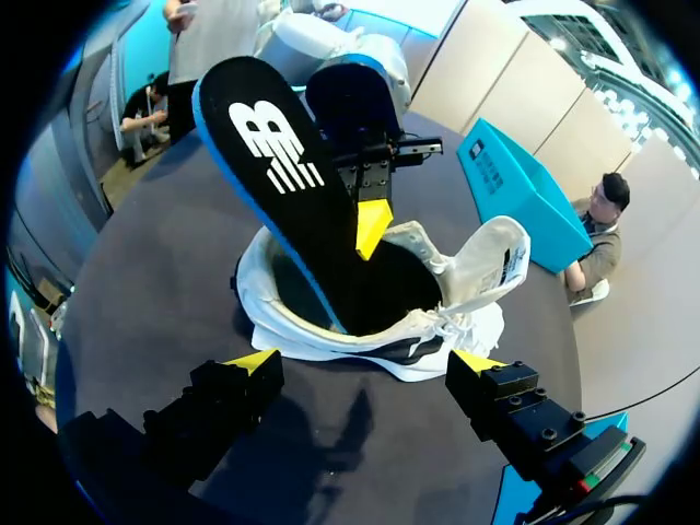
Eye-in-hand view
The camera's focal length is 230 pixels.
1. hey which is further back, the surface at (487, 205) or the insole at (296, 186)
The surface at (487, 205), by depth.
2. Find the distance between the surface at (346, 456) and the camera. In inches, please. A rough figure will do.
7 in or so.
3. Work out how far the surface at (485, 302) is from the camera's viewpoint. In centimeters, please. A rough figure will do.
Estimated at 13 cm.
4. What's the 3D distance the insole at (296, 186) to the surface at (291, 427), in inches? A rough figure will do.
My estimate is 8 in.
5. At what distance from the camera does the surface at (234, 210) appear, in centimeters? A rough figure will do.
Roughly 26 cm from the viewpoint.
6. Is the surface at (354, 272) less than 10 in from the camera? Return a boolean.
True
